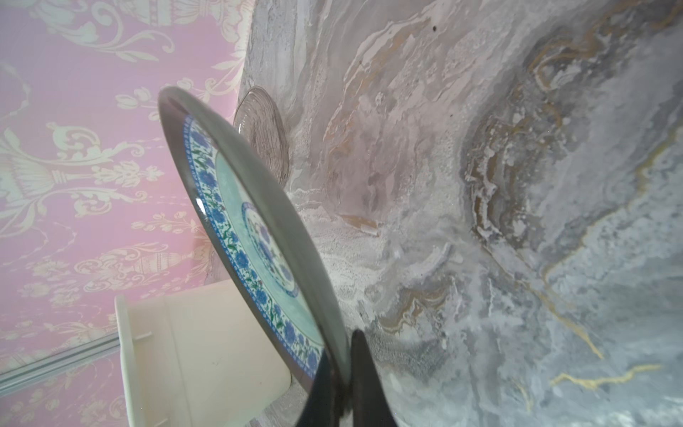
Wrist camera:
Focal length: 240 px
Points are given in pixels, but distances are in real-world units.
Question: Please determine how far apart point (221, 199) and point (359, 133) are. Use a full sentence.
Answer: The direct distance between point (221, 199) and point (359, 133) works out to 0.123 meters.

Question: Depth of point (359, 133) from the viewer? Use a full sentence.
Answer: The distance from the camera to point (359, 133) comes out to 0.213 meters.

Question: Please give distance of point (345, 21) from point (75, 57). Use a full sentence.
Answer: The estimated distance from point (75, 57) to point (345, 21) is 0.337 meters.

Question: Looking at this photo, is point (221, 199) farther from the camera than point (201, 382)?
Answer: No

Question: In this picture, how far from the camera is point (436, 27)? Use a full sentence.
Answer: The image puts point (436, 27) at a depth of 0.156 meters.

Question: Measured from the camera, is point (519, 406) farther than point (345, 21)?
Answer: No

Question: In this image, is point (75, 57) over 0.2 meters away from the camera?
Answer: Yes

